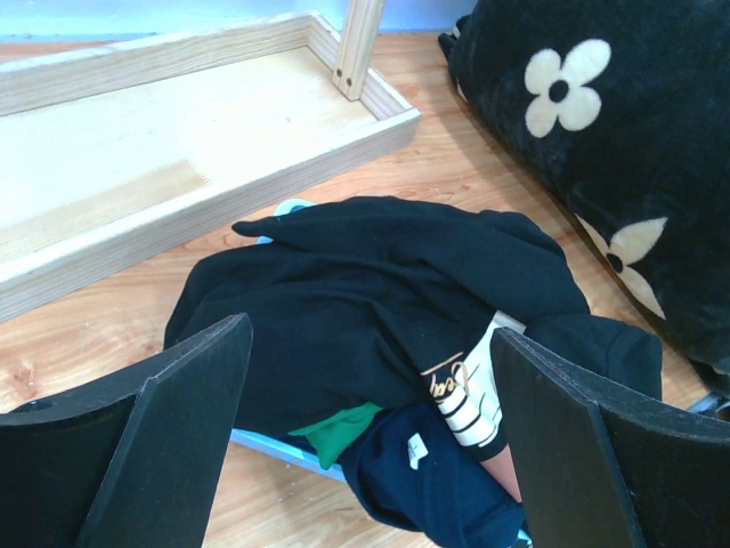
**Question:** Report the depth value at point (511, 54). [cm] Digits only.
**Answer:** 54.9

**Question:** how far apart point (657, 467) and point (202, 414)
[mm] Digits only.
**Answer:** 96

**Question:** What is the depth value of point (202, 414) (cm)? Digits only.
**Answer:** 11.1

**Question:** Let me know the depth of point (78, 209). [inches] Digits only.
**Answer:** 16.8

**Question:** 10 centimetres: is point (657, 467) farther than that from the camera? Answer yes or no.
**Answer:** No

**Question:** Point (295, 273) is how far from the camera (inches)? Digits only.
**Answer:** 11.3

